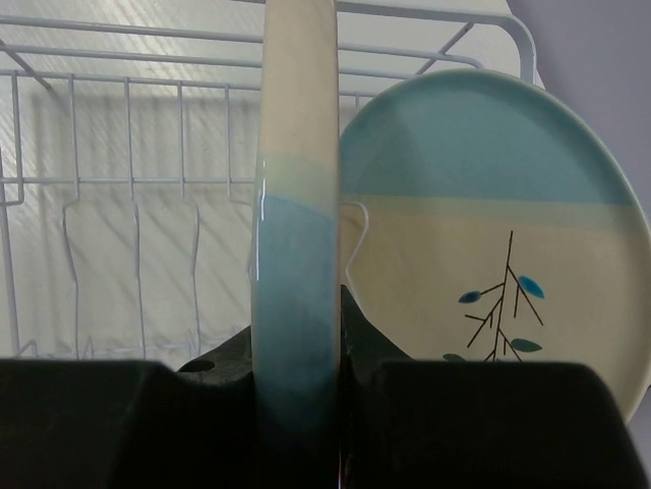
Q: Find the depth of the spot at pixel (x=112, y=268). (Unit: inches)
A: 10.7 inches
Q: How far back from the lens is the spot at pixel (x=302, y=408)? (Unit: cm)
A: 7.2 centimeters
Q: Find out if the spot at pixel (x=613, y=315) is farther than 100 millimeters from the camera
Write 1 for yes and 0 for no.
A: 1
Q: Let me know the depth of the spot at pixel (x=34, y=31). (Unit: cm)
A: 24.6 centimeters
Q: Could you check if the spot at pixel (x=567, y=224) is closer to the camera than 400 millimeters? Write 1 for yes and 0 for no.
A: 1
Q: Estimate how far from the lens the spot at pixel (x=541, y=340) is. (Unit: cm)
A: 16.3 centimeters
